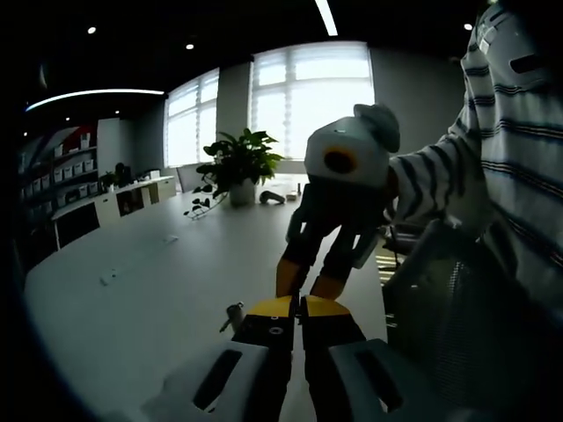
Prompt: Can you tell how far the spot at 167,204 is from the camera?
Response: Estimated at 89.0 cm.

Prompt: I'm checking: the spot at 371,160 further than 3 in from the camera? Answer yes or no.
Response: Yes.

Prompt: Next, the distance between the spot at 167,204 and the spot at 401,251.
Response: Straight line: 144.9 cm.

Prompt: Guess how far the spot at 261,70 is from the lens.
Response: Maybe 220.5 cm.

